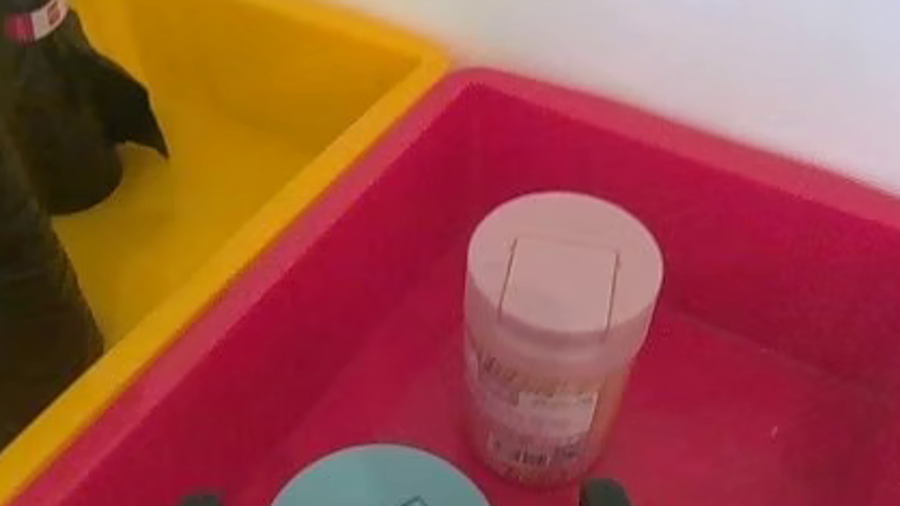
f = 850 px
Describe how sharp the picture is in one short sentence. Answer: The picture is soft and slightly blurry, so the small print on the label can't be read.
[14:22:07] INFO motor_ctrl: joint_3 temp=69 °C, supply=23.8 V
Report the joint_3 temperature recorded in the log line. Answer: 69 °C
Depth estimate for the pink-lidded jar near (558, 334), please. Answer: 8.1 in
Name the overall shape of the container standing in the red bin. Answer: An upright cylinder
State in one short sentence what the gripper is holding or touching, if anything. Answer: The gripper doesn't appear to be holding anything, though only dark tips show at the bottom edge.
